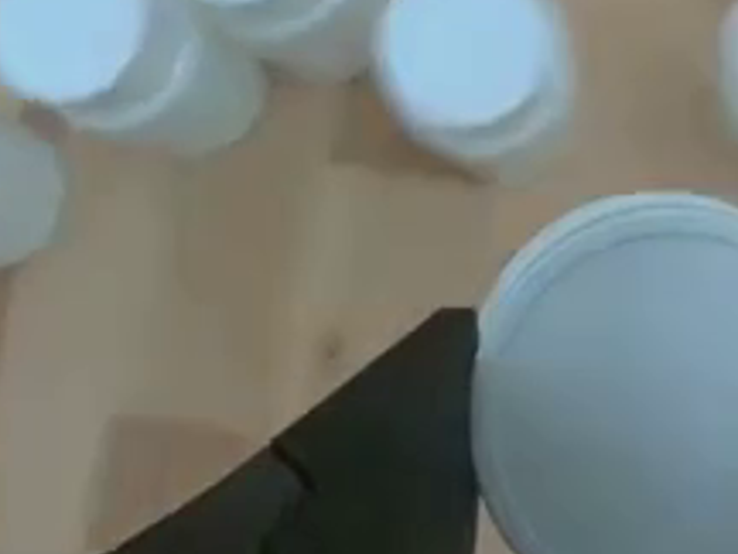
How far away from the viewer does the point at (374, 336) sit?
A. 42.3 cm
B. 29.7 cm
B
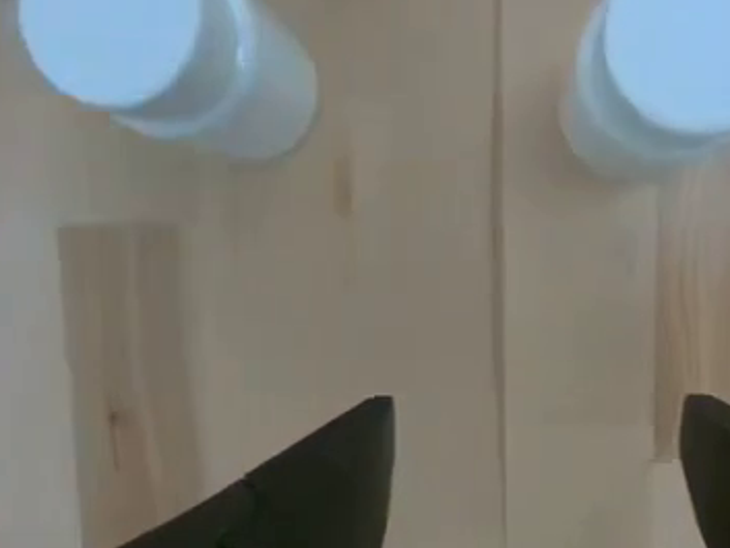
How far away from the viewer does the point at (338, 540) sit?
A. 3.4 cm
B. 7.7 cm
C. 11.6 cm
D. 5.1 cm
B
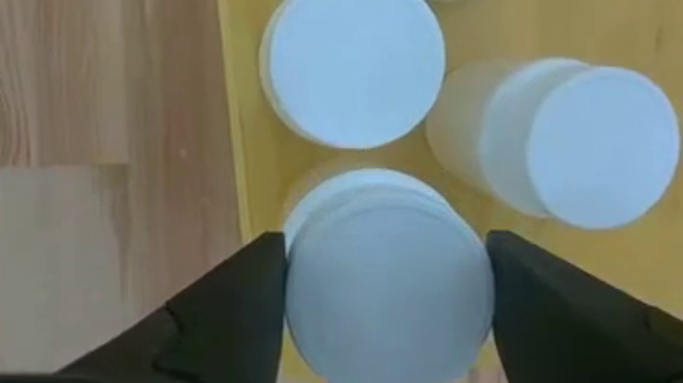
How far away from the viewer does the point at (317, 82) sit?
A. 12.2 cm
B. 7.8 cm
A
